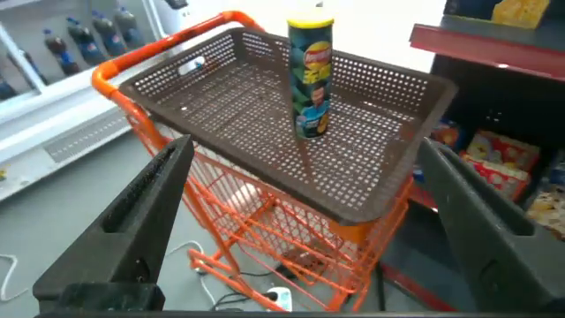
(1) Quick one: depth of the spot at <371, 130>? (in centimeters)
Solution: 53.1
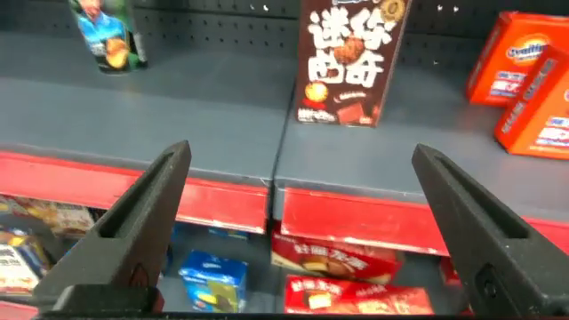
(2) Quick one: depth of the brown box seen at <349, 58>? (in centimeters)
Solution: 25.5
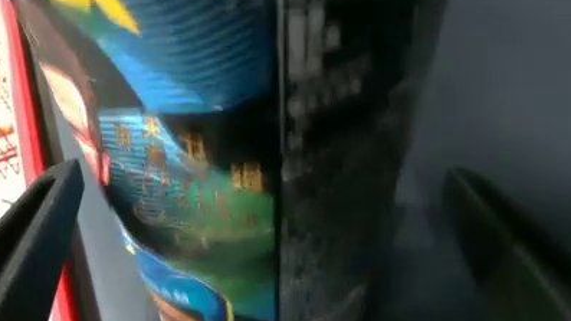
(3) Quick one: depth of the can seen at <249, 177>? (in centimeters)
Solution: 7.3
